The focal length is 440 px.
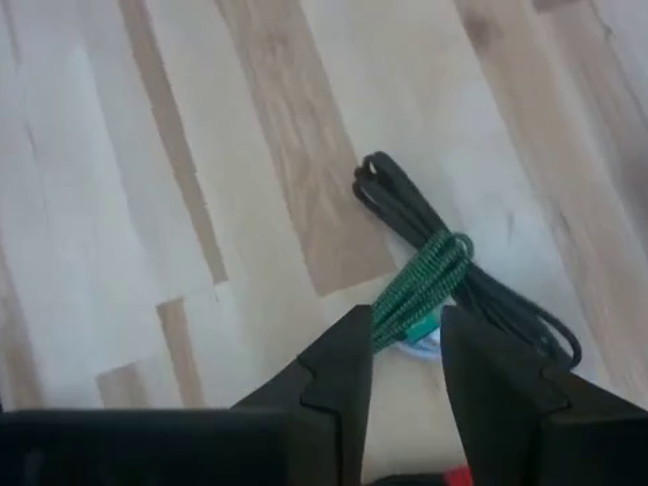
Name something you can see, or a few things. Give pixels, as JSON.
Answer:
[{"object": "cord", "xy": [435, 277]}]

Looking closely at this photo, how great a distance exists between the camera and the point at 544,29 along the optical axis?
24.9 centimetres

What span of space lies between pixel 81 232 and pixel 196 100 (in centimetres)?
10.3

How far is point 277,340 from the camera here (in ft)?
0.801

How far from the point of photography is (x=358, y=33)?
0.866 ft

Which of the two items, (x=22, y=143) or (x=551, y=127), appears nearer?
(x=551, y=127)

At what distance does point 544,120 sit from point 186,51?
21.9 cm

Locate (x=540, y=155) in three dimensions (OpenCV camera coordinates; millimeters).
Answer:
(124, -50, 239)

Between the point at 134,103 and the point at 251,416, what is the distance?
0.924 ft

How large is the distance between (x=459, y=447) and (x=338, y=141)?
18.2 centimetres

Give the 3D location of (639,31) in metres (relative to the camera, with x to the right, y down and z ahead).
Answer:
(0.187, -0.125, 0.241)

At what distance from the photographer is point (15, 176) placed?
279mm

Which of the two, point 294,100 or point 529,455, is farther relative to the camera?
point 294,100

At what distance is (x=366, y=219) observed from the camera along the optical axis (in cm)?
24.7

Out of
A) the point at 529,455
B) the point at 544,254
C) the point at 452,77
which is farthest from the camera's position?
the point at 452,77

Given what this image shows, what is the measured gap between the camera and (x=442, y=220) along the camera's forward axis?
0.221 metres

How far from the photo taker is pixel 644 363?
0.216 meters

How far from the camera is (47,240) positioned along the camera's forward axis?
0.271 m
